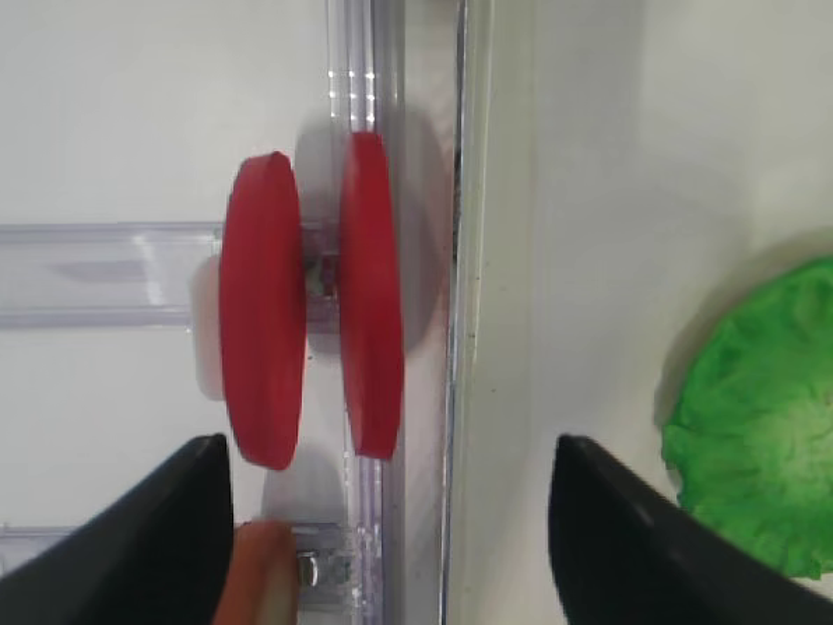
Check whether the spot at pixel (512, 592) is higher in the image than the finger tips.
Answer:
No.
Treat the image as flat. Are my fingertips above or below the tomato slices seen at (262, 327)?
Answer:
In the image, the fingertips are below the tomato slices seen at (262, 327).
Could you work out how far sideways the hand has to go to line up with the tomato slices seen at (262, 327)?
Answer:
Best guess: 27 millimeters left.
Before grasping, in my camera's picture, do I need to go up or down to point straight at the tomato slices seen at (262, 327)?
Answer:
Go up to aim at the tomato slices seen at (262, 327).
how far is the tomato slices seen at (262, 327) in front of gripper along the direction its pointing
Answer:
About 31 millimeters along the axis.
